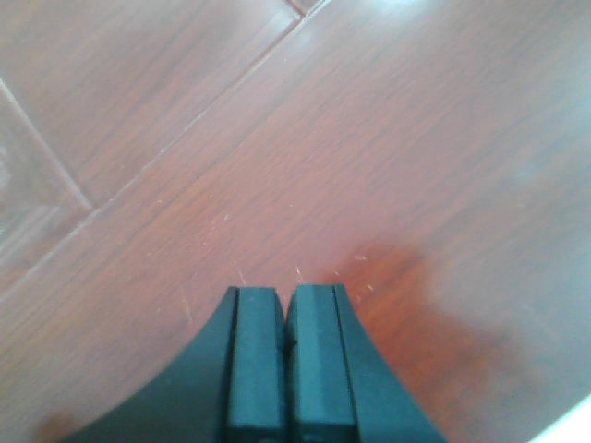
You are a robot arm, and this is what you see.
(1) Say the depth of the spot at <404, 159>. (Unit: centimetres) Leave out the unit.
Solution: 25.3
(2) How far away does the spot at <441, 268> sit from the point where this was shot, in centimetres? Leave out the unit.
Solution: 24.1
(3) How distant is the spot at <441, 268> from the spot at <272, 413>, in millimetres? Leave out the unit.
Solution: 190
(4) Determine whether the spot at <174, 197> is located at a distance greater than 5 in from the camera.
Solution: Yes.
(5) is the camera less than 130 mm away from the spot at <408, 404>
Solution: Yes.
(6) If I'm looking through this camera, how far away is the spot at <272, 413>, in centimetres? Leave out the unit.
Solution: 7.1
